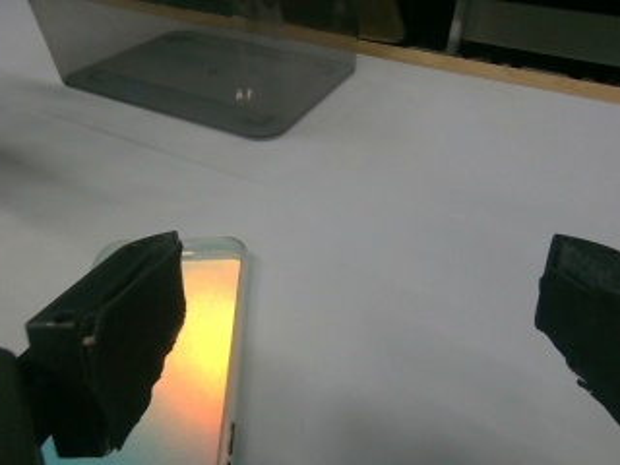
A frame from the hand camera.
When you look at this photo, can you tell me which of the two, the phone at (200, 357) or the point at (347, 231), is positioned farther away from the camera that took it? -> The more distant is the point at (347, 231).
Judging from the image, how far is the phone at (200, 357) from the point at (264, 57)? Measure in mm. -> Around 186mm, point to point.
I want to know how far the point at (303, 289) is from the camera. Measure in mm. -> 201mm, roughly.
